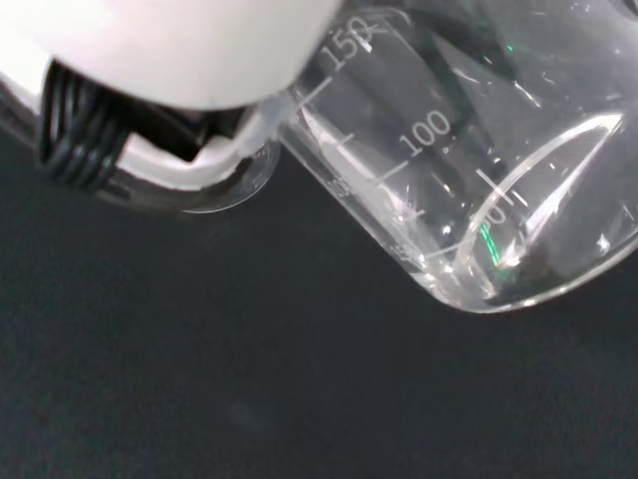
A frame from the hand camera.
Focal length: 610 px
> What is the distance between the camera and the surface at column 156, row 259?
1) 23.6 centimeters
2) 13.6 centimeters
1
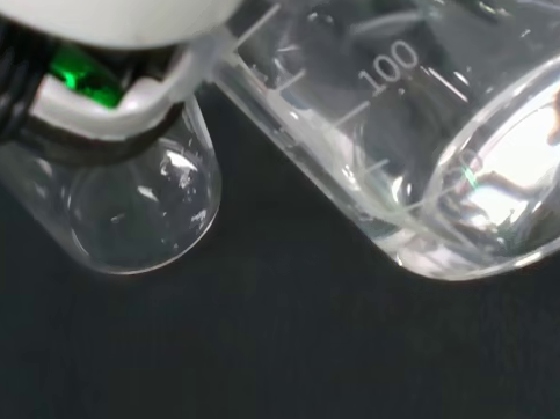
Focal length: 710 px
> What is the distance between the camera and the surface at column 548, row 337?
1) 9.4 centimeters
2) 14.4 centimeters
3) 6.1 centimeters
4) 22.2 centimeters
4
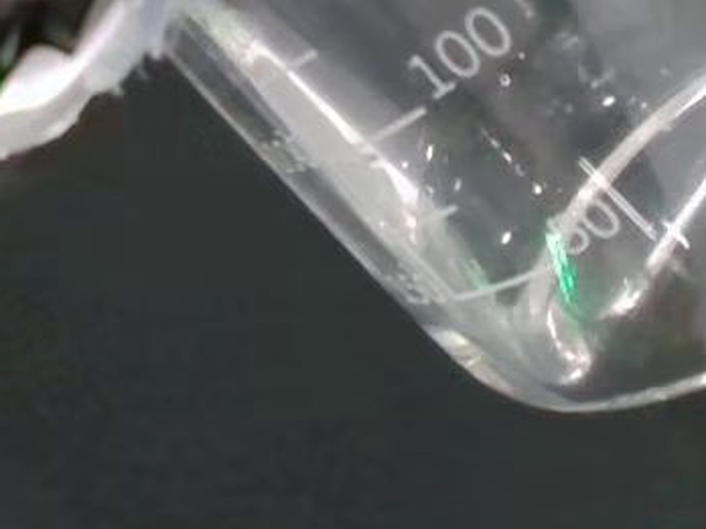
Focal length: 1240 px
> What is the distance between the camera and the surface at column 3, row 416?
1) 8.5 centimeters
2) 22.3 centimeters
3) 13.8 centimeters
4) 36.0 centimeters
2
